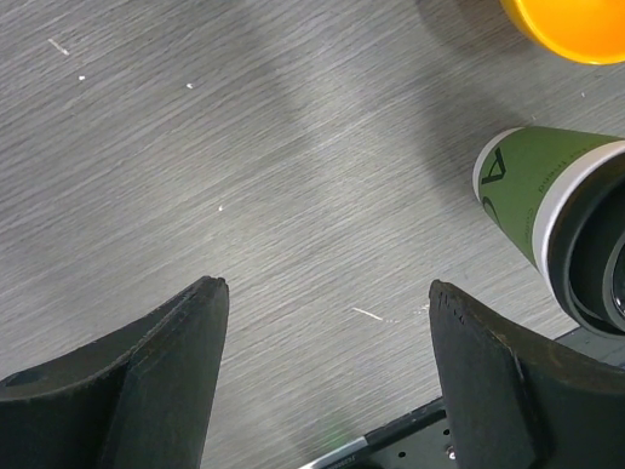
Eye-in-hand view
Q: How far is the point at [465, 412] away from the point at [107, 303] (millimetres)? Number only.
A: 261
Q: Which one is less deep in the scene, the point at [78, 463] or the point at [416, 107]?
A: point at [78, 463]
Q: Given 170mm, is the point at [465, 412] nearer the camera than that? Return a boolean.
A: True
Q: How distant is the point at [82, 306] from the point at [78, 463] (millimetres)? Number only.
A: 270
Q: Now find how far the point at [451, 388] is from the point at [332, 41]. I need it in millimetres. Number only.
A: 207
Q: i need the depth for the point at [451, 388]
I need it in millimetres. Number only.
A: 121
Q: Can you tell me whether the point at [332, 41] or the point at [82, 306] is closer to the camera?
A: point at [332, 41]
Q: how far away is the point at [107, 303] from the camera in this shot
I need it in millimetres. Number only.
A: 310
